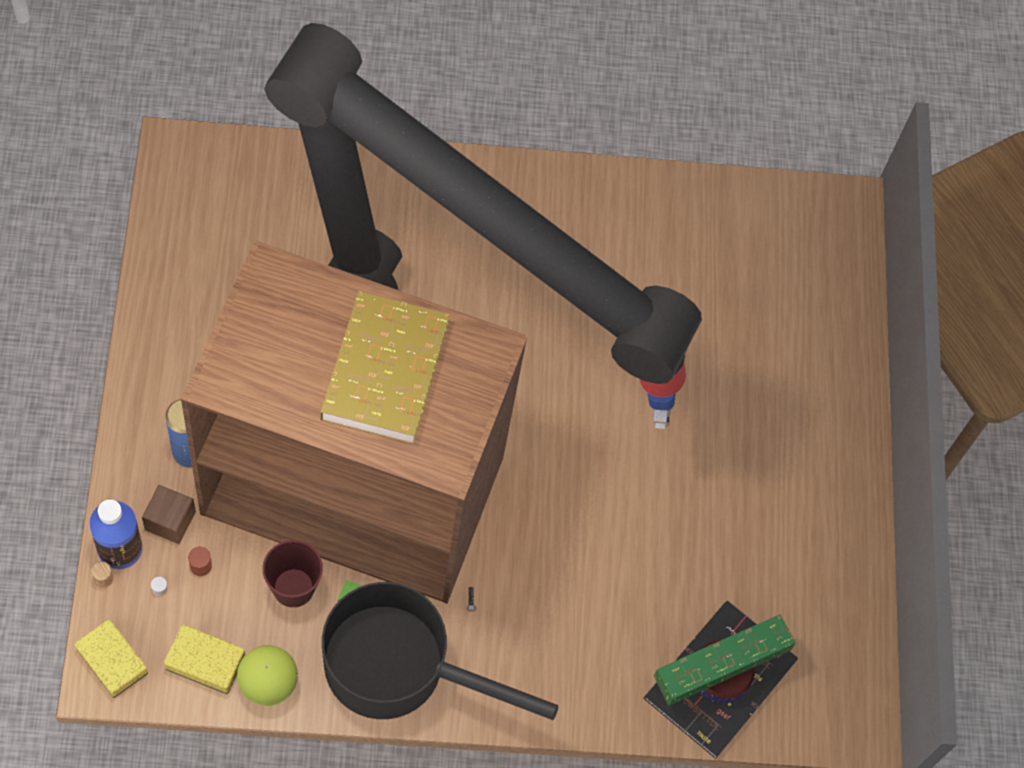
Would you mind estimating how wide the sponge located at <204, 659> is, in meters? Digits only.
0.07

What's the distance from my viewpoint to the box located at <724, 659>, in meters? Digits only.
2.81

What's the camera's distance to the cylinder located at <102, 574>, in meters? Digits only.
2.84

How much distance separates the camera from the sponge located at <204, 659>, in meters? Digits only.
2.80

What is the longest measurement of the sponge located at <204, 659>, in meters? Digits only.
0.10

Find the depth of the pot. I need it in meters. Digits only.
2.86

